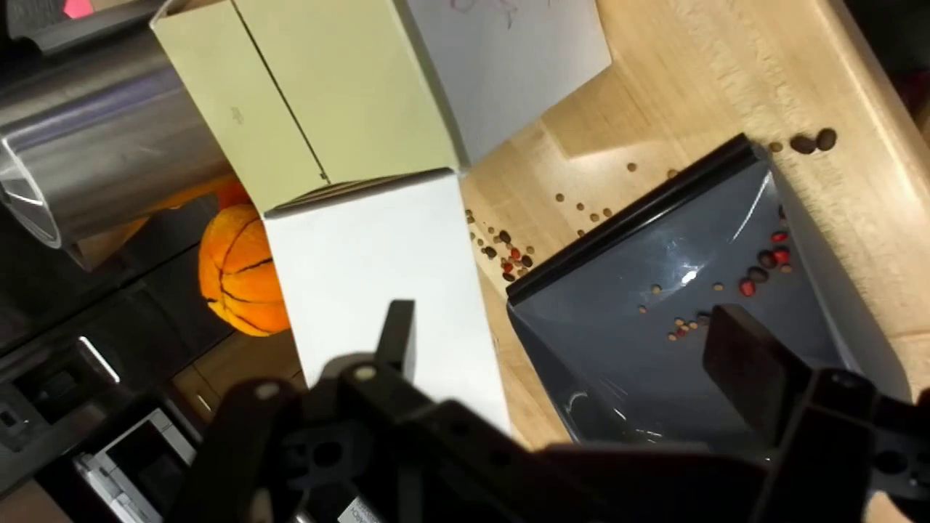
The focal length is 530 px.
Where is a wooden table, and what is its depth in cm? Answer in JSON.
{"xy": [698, 80], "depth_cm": 28.6}
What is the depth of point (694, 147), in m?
0.31
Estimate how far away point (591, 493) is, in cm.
7.4
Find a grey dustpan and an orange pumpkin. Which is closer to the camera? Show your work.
Grey dustpan: at (618, 349), depth ≈ 41.6 cm
Orange pumpkin: at (243, 272), depth ≈ 53.2 cm
Comparison: 41.6 < 53.2
Closer: grey dustpan
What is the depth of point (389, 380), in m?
0.11
